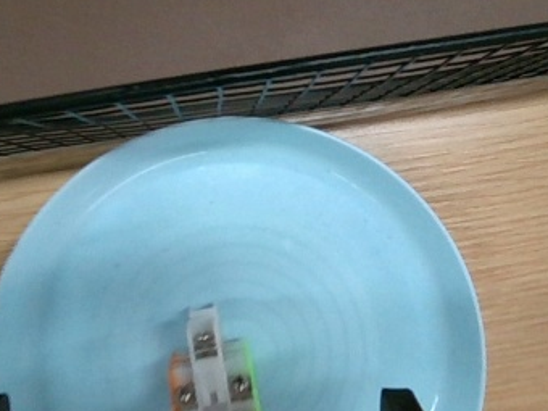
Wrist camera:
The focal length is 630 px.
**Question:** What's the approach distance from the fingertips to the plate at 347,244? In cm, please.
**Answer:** 8.1 cm

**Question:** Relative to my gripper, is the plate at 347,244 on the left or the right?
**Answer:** right

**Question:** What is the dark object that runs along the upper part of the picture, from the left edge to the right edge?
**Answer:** It is a black wire mesh structure.

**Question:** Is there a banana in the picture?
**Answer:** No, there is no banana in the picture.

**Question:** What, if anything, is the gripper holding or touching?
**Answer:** Nothing visible.

